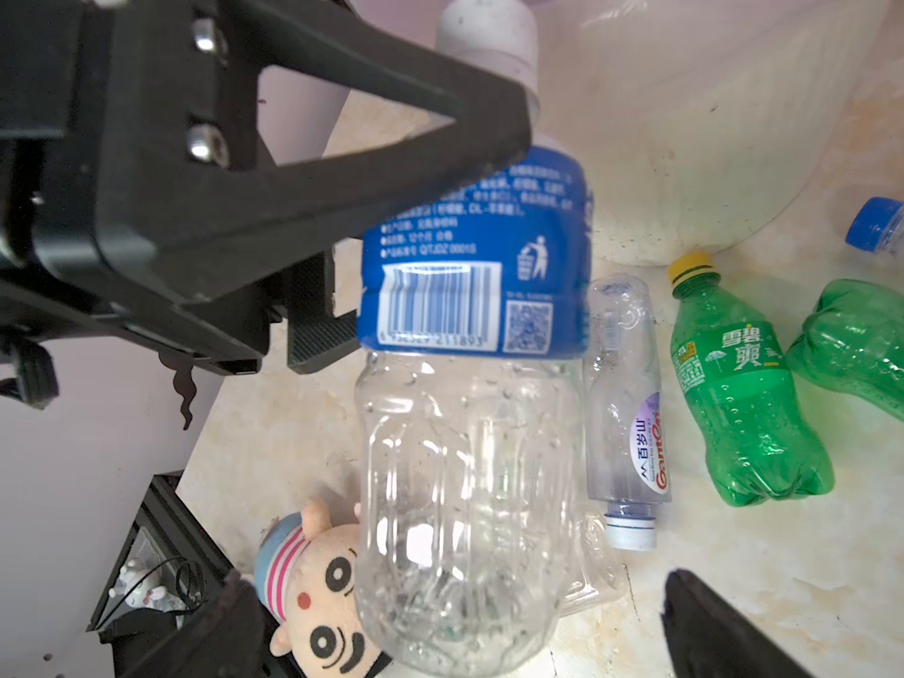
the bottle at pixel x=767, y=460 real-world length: 16.0 cm.
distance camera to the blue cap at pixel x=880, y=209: 26.2 cm.
